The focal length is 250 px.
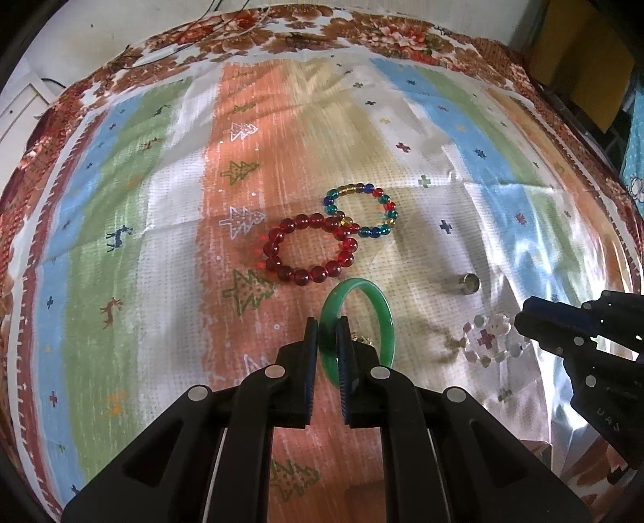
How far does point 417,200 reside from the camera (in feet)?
0.78

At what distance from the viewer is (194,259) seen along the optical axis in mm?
193

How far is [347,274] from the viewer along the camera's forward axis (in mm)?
200

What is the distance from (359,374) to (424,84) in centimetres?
55.2

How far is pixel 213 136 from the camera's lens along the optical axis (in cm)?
25.9

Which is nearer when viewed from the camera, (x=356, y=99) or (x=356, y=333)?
(x=356, y=333)

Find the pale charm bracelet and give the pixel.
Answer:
[493,338]

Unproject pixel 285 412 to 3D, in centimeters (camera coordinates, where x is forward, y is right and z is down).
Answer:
(6.5, -1.2, 4.4)

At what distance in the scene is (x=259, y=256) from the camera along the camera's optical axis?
202 mm

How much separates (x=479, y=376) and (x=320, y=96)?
40.7 cm

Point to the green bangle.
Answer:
(372,306)

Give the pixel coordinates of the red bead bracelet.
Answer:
(310, 250)

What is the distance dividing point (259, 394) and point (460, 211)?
0.852 feet

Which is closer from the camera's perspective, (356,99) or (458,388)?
(458,388)

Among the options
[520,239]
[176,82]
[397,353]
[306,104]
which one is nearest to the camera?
[397,353]

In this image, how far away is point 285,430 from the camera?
0.479 feet

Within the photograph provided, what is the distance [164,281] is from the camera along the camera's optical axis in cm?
18.1

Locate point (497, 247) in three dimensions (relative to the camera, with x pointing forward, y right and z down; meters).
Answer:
(0.225, 0.189, -0.020)

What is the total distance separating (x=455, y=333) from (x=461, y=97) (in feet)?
1.65

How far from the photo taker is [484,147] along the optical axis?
30.2 cm
